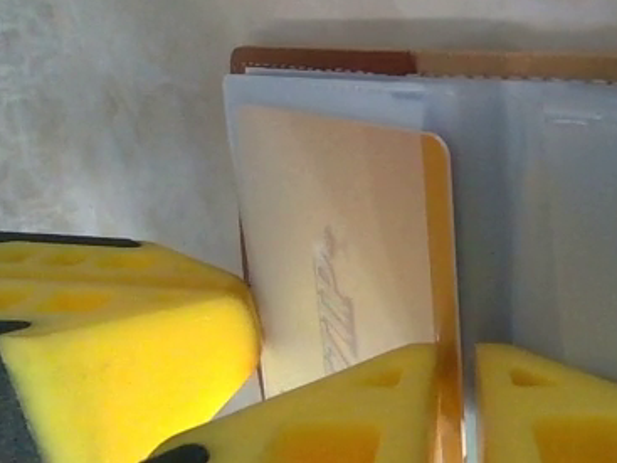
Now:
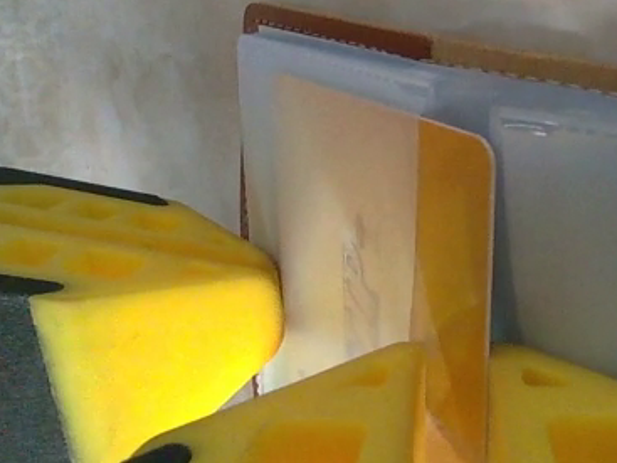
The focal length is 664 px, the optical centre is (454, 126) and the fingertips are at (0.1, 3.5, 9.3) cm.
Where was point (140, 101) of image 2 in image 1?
[141, 134]
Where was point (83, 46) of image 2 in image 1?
[80, 82]
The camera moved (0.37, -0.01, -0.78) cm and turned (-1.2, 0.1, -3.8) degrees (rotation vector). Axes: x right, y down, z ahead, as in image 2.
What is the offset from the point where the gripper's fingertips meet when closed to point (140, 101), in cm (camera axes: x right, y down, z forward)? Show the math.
Match in image 1: (141, 134)
Lens distortion: small
With the camera's turn undone = (141, 134) rotated by (1.2, -0.1, 3.8) degrees = (140, 99)
Shift in y = 99 − 101 = -2 px, too small to triangulate
Estimated depth ≈ 19.8 cm
Right of the camera = (x − centre x) × depth / focal length = (140 − 454) × 19.8 / 664 = -9.4 cm
Down from the camera = (y − centre y) × depth / focal length = (101 − 126) × 19.8 / 664 = -0.7 cm
From the fingertips = (right, down, depth) − fingertips = (-9.4, -0.7, 19.8) − (0.1, 3.5, 9.3) = (-9.5, -4.2, 10.5) cm
Between the fingers? no
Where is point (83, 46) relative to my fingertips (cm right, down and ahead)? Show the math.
Match in image 1: (80, 82)
Lens distortion: small
With the camera's turn undone = (80, 82) rotated by (1.2, -0.1, 3.8) degrees = (82, 43)
Shift in y = 43 − 46 = -3 px, too small to triangulate
Estimated depth ≈ 23.0 cm
Right of the camera ≈ -13.0 cm
Down from the camera ≈ -2.8 cm
From the fingertips = (right, down, depth) − fingertips = (-13.0, -2.8, 23.0) − (0.1, 3.5, 9.3) = (-13.1, -6.3, 13.7) cm
Between the fingers? no
